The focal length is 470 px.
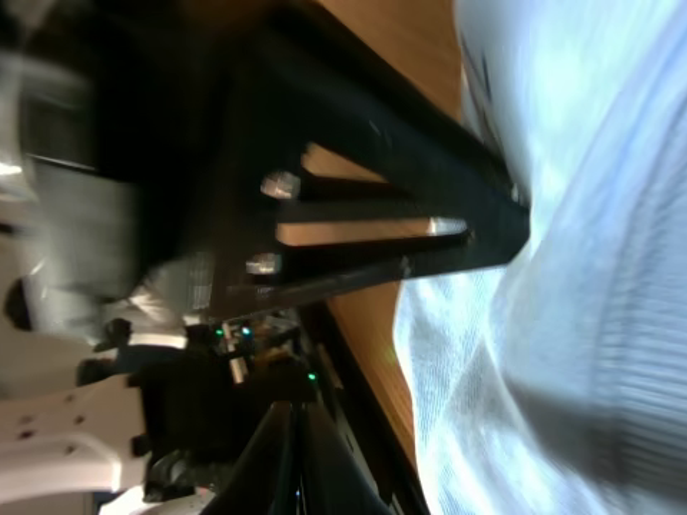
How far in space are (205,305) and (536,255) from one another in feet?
0.265

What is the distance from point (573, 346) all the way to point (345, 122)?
70 millimetres

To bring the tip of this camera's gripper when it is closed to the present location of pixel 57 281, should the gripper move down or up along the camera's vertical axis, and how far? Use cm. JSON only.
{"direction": "up", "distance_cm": 3.0}

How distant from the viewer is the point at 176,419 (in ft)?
0.941

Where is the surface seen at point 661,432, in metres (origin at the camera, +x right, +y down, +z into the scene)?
(0.060, 0.033, 0.094)

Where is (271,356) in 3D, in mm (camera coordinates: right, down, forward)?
(-56, 76, 354)

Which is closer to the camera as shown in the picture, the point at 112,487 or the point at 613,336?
the point at 613,336

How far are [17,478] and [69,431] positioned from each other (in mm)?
36

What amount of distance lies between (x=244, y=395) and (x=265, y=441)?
0.877 ft

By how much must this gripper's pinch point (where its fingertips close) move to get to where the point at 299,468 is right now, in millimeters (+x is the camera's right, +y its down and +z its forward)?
(3, 0, -18)

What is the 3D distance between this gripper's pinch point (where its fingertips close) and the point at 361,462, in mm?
235

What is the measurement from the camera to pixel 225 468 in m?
0.293

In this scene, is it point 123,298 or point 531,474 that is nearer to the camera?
point 123,298

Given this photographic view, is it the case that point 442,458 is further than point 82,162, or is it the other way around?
point 442,458

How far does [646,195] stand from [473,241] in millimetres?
36

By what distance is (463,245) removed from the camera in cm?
11.7

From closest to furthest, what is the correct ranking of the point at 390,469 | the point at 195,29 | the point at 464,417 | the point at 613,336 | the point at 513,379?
the point at 195,29
the point at 613,336
the point at 513,379
the point at 464,417
the point at 390,469

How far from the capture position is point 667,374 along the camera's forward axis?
0.301 ft

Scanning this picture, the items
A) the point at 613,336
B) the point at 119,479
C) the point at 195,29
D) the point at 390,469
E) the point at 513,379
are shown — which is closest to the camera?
the point at 195,29

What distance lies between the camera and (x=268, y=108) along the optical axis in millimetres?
81

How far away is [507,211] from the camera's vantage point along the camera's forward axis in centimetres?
11.4

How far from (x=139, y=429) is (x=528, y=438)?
23.6 cm

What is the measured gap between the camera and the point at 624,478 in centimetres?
10.4

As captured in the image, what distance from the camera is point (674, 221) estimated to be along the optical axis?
0.290 feet

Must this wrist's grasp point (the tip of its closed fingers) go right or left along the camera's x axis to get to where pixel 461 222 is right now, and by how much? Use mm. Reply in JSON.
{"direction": "right", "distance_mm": 38}

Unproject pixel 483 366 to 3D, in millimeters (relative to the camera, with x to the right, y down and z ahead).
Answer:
(40, 31, 138)

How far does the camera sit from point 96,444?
0.261 metres
